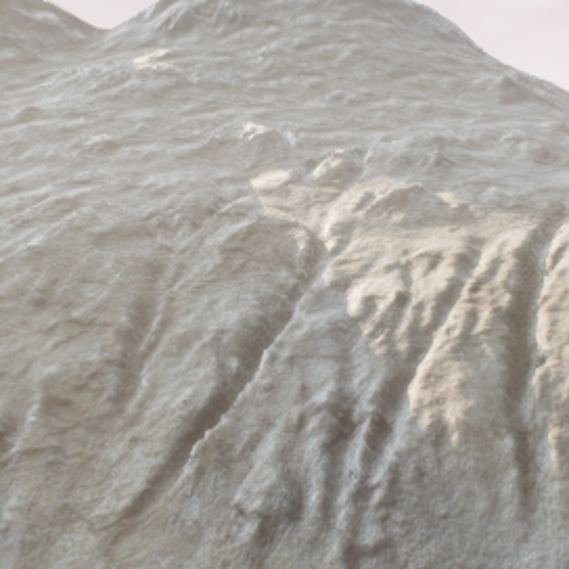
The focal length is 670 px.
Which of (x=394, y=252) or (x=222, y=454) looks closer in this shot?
(x=222, y=454)

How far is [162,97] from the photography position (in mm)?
69771

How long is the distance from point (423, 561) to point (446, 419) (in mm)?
5529

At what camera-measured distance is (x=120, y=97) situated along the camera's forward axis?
69024mm

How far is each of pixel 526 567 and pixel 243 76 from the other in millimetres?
66031

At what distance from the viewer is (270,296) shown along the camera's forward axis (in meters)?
33.8

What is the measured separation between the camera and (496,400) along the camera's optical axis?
2627 centimetres

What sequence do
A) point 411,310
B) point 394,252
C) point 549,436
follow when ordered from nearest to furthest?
1. point 549,436
2. point 411,310
3. point 394,252

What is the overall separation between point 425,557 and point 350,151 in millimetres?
37189

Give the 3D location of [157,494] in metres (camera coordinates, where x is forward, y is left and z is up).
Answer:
(23.47, 4.33, -6.89)

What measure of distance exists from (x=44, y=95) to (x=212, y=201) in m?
39.5

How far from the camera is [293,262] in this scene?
122ft

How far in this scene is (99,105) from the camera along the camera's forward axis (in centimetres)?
6627

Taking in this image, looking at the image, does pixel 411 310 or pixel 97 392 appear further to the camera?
pixel 411 310

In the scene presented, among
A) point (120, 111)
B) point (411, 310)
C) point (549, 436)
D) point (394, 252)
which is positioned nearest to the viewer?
point (549, 436)

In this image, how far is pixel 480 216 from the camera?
137 feet

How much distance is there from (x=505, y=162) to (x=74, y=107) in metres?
41.9

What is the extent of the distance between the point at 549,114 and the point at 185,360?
62008 millimetres

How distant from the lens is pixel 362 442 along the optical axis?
80.0 feet

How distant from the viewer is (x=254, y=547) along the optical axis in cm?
2142

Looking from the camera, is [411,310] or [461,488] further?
[411,310]

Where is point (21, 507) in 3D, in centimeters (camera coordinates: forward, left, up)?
(2247, 859, -706)

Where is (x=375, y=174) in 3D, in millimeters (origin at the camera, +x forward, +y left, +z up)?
(49276, -6645, 8393)
